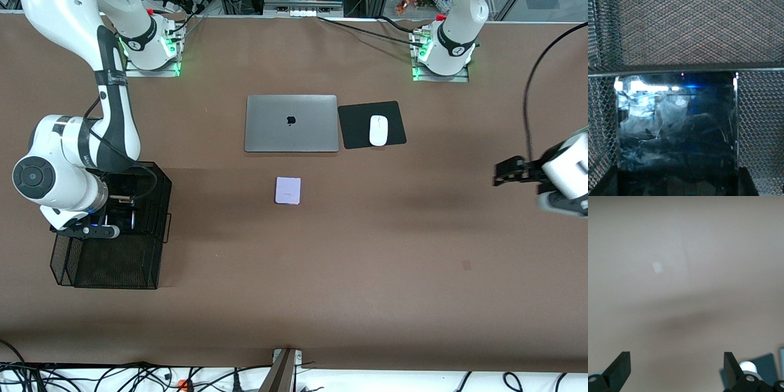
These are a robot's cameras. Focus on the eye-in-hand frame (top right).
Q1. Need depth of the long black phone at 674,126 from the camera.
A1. about 131 mm

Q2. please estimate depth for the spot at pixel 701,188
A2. about 131 mm

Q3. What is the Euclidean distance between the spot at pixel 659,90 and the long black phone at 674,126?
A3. about 22 mm

